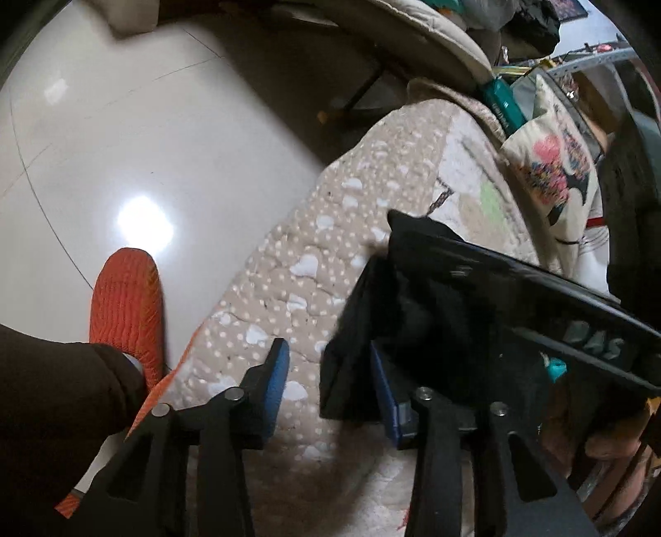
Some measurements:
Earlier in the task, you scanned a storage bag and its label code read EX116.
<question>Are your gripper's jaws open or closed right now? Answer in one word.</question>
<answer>Open</answer>
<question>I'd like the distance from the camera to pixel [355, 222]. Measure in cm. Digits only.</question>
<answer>18.3</answer>
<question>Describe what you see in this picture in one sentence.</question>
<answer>Gripper jaws with blue pads are over a beige quilted cover with white hearts and dots, near a black cloth, with a person's foot in a red-orange slipper on a shiny pale floor and assorted belongings in the background.</answer>
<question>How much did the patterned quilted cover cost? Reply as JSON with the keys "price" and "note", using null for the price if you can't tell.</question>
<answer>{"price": null, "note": "The price of the quilted cover can't be told from the photo."}</answer>
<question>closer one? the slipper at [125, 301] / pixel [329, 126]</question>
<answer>slipper at [125, 301]</answer>
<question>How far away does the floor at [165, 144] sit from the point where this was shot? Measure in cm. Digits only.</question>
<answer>38.9</answer>
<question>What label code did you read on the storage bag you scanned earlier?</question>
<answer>The label code on the storage bag was EX116.</answer>
